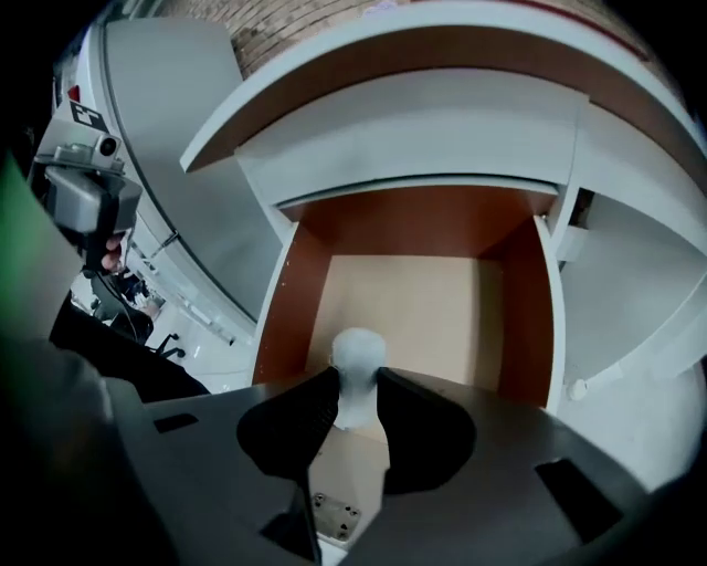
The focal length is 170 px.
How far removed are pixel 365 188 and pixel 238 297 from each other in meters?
0.384

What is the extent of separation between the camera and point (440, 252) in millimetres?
223

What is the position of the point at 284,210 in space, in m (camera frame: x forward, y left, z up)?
(0.186, 0.089, 0.090)

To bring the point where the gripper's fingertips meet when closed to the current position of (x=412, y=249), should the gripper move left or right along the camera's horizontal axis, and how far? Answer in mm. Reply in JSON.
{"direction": "right", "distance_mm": 88}

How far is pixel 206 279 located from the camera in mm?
288

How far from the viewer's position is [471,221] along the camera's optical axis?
5.93 inches

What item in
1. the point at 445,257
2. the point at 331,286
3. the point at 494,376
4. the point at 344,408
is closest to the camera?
the point at 344,408

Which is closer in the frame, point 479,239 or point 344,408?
point 344,408

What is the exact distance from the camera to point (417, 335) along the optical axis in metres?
0.219

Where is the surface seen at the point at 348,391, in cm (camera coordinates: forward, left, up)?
(10.3, 0.5, -7.5)

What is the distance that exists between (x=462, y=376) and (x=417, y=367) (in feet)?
0.205

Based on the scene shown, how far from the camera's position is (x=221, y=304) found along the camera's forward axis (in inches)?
12.87

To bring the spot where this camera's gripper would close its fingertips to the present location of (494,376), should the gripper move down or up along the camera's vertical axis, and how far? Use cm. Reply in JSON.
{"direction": "down", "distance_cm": 6.8}

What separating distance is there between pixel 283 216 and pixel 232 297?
279mm

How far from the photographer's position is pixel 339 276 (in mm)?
284

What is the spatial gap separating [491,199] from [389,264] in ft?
0.548

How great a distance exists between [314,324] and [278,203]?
0.189 m

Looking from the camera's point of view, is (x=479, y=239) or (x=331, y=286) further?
(x=331, y=286)

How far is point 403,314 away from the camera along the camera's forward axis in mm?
233

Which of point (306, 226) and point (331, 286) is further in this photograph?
point (331, 286)

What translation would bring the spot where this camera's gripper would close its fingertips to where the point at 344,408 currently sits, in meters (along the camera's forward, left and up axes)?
(0.002, 0.002, -0.042)

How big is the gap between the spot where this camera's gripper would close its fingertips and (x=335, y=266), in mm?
206

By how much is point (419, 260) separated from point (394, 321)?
0.100 m

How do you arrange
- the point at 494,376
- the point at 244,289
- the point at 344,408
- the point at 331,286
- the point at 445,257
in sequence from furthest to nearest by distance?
the point at 244,289, the point at 331,286, the point at 445,257, the point at 494,376, the point at 344,408

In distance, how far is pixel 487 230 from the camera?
0.154 m

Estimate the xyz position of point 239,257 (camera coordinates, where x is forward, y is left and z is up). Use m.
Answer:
(0.317, 0.257, 0.058)

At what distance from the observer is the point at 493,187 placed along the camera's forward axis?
0.103m
